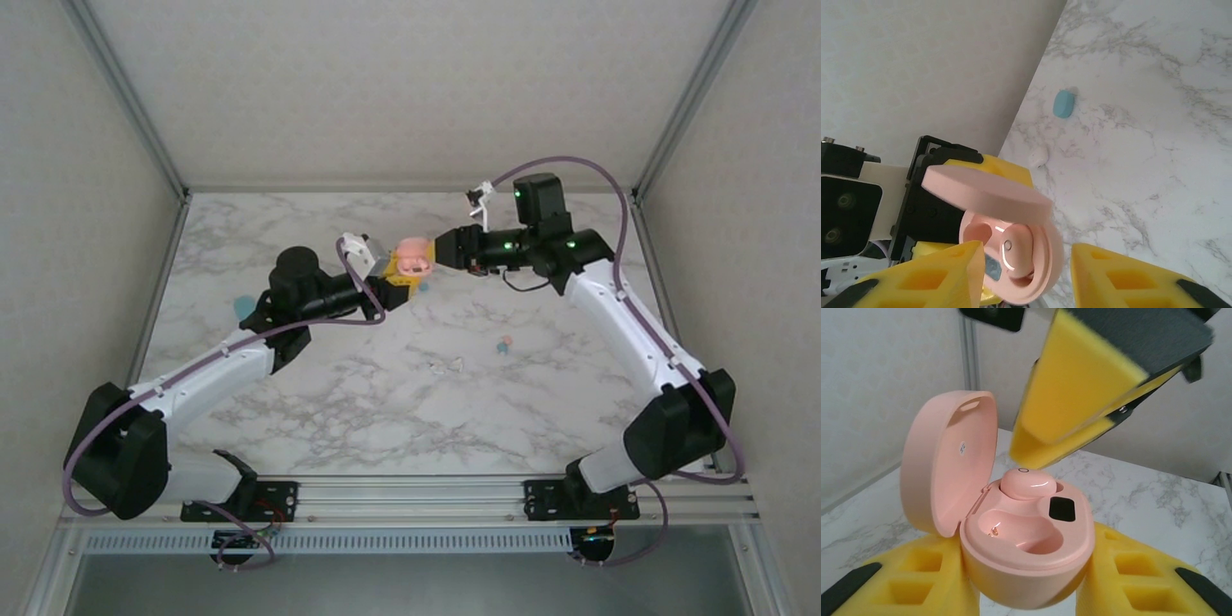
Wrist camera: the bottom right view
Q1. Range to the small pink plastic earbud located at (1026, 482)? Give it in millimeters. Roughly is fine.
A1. 92

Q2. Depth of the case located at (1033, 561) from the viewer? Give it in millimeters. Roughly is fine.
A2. 60

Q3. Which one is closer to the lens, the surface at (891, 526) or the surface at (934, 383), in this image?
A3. surface at (891, 526)

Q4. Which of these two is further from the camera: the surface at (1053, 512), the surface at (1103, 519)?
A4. surface at (1103, 519)

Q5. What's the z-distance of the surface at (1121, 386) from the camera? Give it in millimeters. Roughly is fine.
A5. 74

